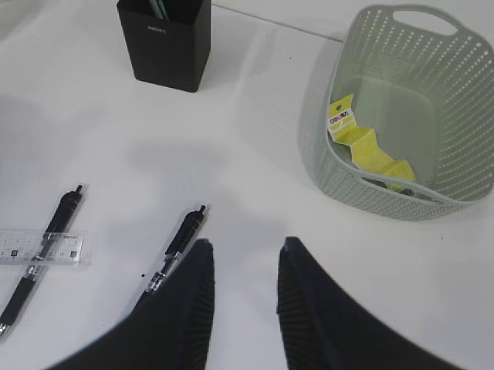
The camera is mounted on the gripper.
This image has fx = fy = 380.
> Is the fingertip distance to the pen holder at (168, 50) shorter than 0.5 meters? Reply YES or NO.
YES
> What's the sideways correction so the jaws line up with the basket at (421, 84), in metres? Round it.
0.22 to the right
